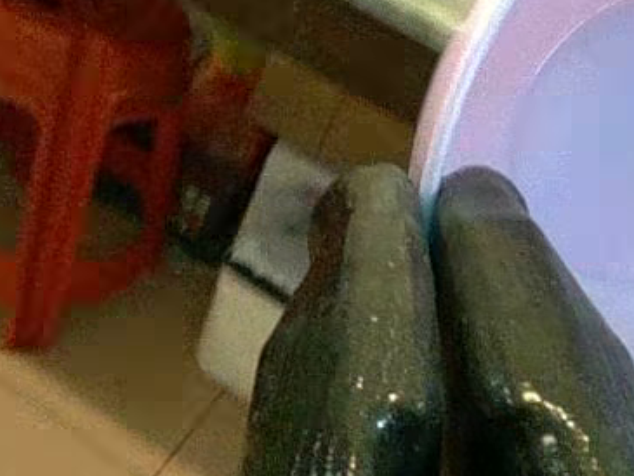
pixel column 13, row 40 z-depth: 82 cm
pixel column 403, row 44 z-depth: 53 cm
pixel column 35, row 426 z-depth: 96 cm
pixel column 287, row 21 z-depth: 57 cm
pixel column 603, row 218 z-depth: 14 cm
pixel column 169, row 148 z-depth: 107 cm
